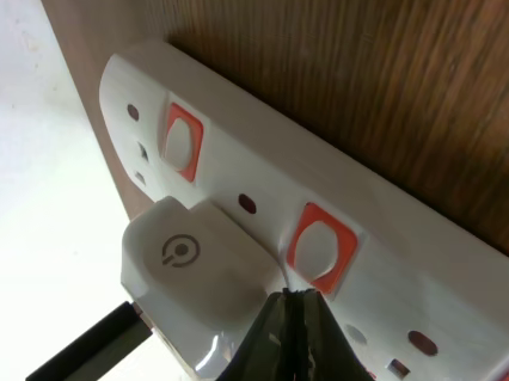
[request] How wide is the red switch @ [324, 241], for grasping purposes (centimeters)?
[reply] About 1.6 centimeters, judging by the image.
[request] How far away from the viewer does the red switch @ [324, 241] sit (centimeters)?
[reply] About 9.5 centimeters.
